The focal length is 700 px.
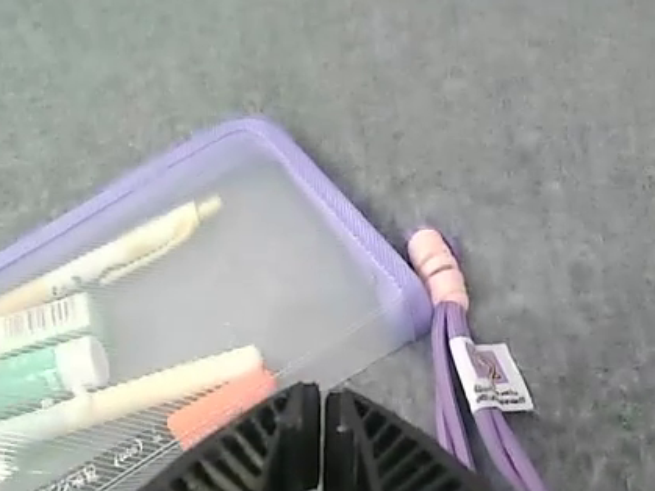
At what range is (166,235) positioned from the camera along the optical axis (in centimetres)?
32.5

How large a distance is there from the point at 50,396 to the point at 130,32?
0.221 m

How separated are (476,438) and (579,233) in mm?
108

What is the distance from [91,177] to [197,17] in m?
0.119

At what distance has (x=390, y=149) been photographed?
1.132 ft

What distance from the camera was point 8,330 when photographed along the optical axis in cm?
30.5

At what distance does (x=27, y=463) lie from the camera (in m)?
0.270

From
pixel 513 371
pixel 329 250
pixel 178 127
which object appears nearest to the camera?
pixel 513 371

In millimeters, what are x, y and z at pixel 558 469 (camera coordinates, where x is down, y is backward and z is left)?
(82, -249, -85)

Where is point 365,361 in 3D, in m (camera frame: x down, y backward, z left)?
(0.047, -0.284, -0.015)

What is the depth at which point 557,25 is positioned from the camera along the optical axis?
14.87 inches

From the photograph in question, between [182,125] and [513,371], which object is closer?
[513,371]

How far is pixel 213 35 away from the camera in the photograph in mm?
406

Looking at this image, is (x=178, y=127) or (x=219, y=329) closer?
(x=219, y=329)

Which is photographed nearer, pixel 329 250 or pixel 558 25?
pixel 329 250

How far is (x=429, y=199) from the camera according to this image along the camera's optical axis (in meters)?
0.326

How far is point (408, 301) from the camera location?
0.283 metres

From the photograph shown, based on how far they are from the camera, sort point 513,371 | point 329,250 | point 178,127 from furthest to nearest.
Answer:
point 178,127 → point 329,250 → point 513,371

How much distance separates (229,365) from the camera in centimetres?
28.4

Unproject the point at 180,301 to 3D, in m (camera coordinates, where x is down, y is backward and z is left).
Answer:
(0.024, -0.304, 0.062)

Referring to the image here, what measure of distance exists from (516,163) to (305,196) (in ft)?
0.330

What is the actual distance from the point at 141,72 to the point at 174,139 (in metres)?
0.055

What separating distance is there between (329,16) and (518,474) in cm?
27.3
